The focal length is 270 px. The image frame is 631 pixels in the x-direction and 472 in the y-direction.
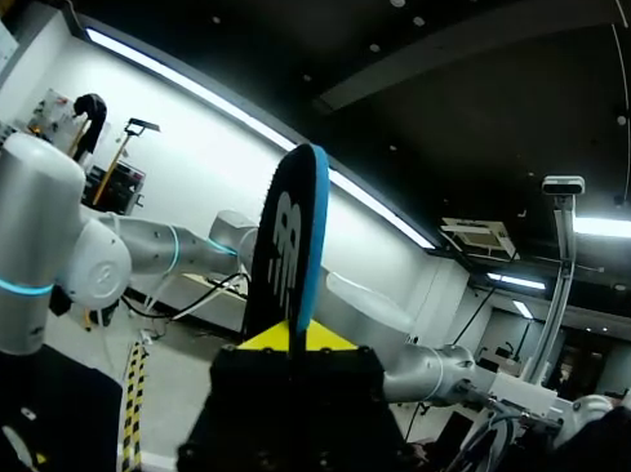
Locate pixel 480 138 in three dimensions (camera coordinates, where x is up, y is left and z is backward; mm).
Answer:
(1052, -1864, -2486)

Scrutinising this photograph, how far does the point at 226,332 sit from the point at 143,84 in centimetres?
336.0

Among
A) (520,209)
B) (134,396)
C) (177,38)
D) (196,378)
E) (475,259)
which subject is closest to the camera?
(134,396)

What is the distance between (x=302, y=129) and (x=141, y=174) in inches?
74.55

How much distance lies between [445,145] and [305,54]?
1943mm

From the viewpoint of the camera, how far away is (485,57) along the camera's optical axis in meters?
1.546

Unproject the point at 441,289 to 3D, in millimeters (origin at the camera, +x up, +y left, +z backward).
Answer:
(-981, -2310, -4515)

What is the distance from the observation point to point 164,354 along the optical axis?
2072 millimetres

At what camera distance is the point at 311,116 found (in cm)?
307.8

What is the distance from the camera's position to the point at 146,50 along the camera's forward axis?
2.065 m

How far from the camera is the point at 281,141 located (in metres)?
2.992

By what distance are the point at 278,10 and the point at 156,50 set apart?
4.752 ft

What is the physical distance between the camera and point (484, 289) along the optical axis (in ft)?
17.192

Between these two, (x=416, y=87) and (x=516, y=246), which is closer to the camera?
(x=416, y=87)

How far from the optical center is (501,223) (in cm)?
291.2

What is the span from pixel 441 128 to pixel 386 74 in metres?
1.109

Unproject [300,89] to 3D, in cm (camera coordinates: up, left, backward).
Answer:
(177.8, 16.3, -296.7)

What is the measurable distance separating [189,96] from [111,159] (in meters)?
1.208

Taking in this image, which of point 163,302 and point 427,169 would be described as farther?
point 427,169

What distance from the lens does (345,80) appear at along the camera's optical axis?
7.515 feet

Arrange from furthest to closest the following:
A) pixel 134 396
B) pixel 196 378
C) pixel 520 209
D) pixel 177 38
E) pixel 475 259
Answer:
pixel 475 259 > pixel 520 209 > pixel 177 38 > pixel 196 378 > pixel 134 396

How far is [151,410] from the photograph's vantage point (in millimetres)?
1270

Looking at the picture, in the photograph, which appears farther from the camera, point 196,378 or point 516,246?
point 516,246
